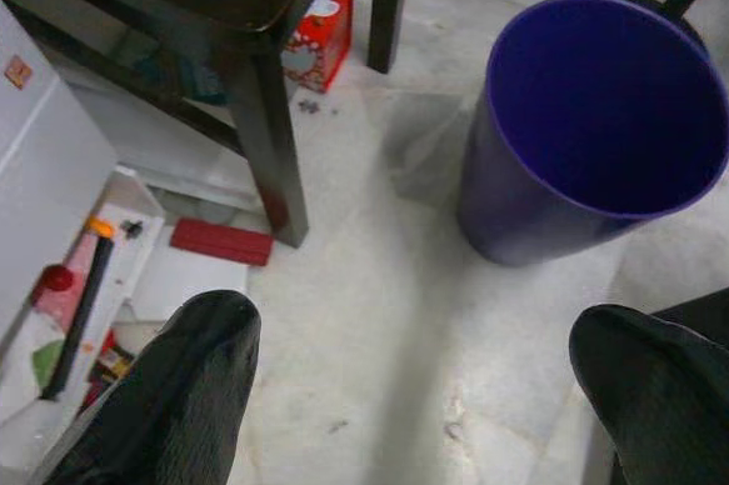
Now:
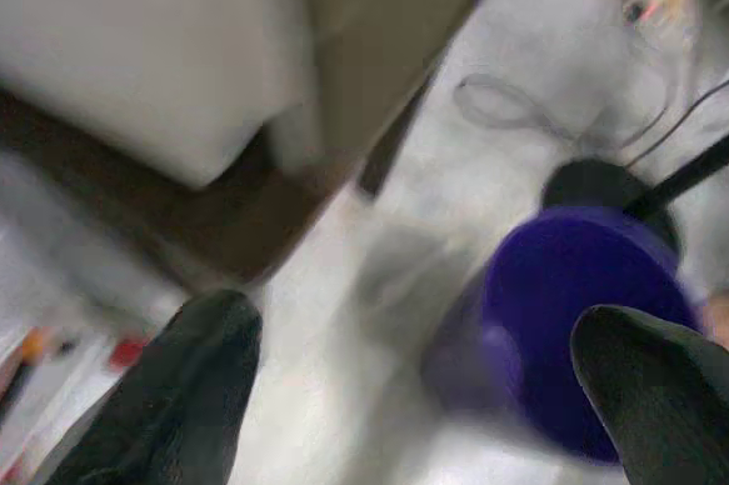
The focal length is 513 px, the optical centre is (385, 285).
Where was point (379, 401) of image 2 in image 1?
[421, 251]
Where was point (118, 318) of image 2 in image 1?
[171, 200]
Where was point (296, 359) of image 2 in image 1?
[338, 223]
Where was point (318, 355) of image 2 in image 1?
[357, 217]
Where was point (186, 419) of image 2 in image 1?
on the gripper
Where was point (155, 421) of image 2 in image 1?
on the gripper
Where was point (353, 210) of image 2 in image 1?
[369, 86]
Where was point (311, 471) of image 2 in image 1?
[369, 318]
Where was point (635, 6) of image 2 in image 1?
out of view
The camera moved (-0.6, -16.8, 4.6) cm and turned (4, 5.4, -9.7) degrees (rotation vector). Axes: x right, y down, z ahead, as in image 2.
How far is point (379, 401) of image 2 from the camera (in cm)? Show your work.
Match in image 1: (421, 251)
Lens distortion: small
With the camera's turn undone = (421, 251) rotated by (-4, -5.4, 9.7) degrees = (375, 289)
Shift in y = 289 - 401 = -112 px
Pixels from centre = 289 - 285 = 4 px
Depth = (focal length * move down - pixels from centre * move ahead) / shift = (513 * (-16.8) - 4 * 4.6) / (-112) = (-8618.4 - 18.4) / (-112) = -8636.8 / (-112) = 77.1 cm
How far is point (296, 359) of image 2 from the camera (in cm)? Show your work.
Match in image 1: (338, 223)
Lens distortion: small
With the camera's turn undone = (338, 223) rotated by (-4, -5.4, 9.7) degrees = (298, 247)
Shift in y = 247 - 359 = -112 px
Pixels from centre = 247 - 285 = -38 px
Depth = (focal length * move down - pixels from centre * move ahead) / shift = (513 * (-16.8) - (-38) * 4.6) / (-112) = (-8618.4 - (-174.8)) / (-112) = -8443.6 / (-112) = 75.4 cm
